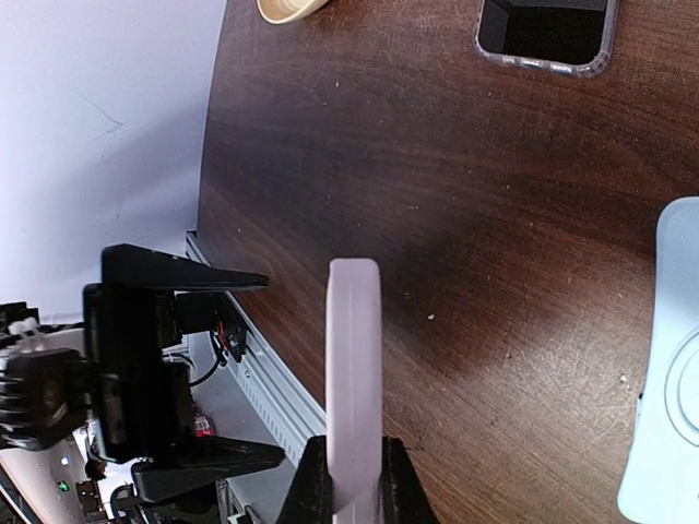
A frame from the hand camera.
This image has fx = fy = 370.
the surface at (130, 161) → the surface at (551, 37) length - 25.1 inches
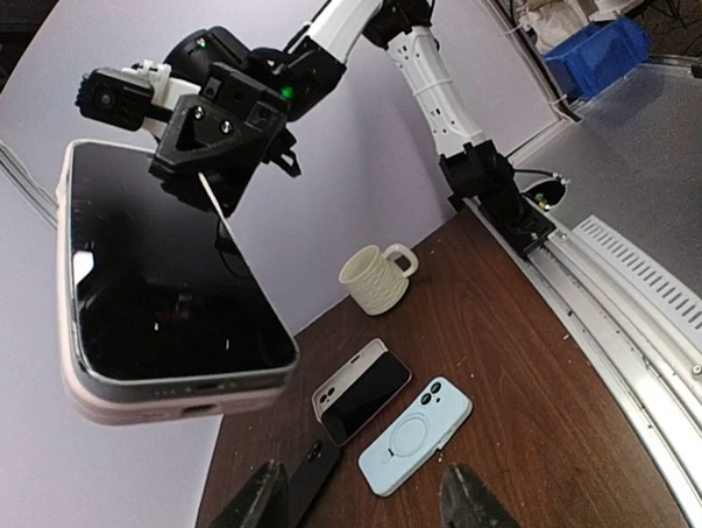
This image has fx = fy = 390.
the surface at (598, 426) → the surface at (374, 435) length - 11.2 inches
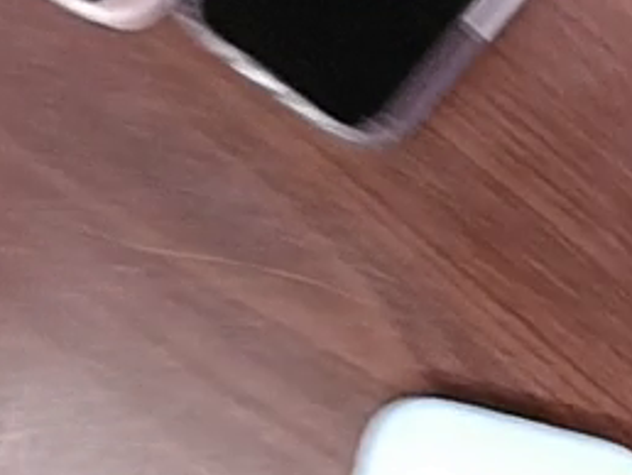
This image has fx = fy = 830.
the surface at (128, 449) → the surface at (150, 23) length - 4.7 inches
